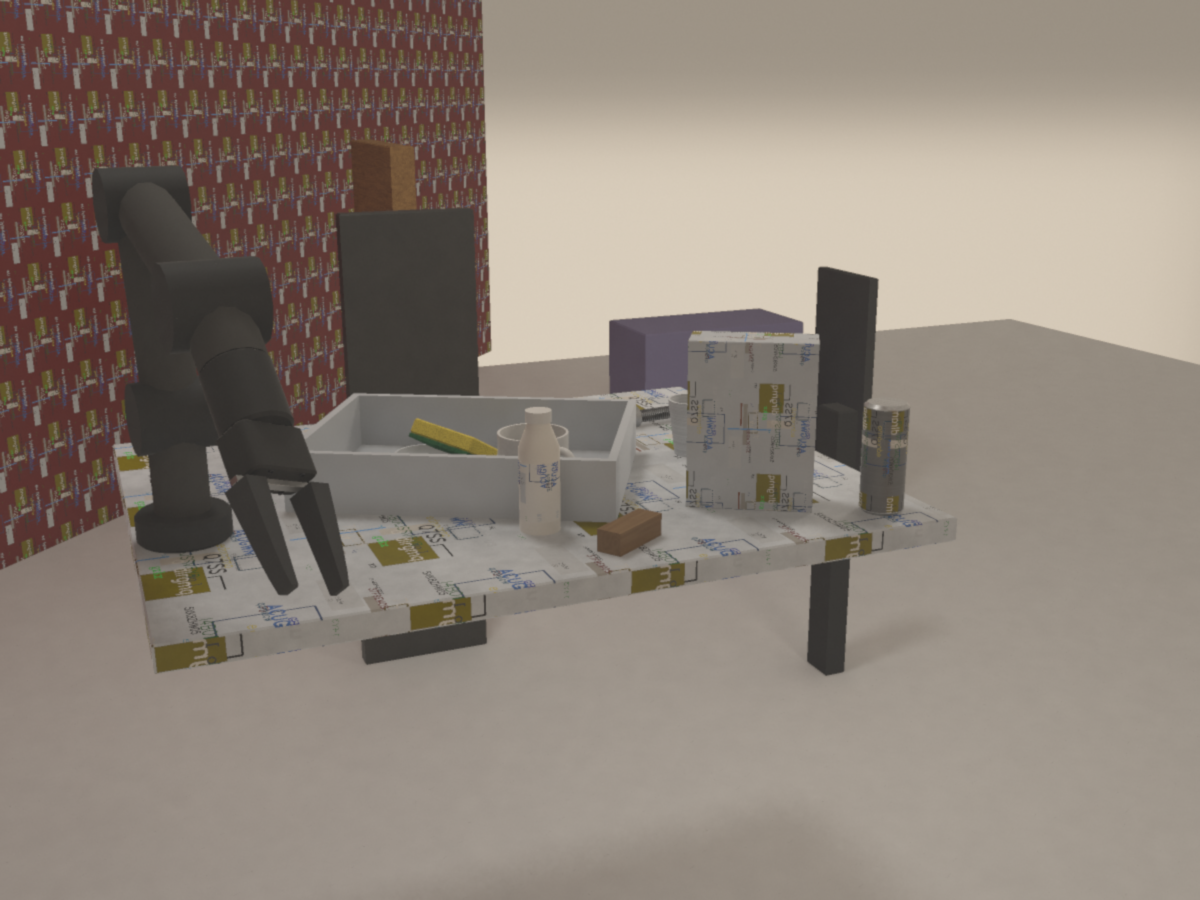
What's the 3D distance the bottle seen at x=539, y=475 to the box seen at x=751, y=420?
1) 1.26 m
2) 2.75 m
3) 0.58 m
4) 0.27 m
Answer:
4)
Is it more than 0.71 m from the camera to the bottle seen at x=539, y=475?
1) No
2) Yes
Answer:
2)
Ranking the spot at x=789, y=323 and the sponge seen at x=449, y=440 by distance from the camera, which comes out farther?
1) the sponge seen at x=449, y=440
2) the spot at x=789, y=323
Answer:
2)
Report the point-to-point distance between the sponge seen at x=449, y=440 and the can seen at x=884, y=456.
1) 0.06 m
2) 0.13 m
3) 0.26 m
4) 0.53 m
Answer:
4)
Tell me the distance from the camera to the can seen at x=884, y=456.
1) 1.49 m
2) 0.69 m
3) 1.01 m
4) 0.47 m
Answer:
1)
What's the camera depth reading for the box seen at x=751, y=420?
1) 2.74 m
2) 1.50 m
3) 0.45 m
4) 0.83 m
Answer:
2)
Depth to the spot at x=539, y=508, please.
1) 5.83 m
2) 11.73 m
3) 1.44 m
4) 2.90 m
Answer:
3)
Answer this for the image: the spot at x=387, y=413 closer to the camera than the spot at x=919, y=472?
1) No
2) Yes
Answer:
2)
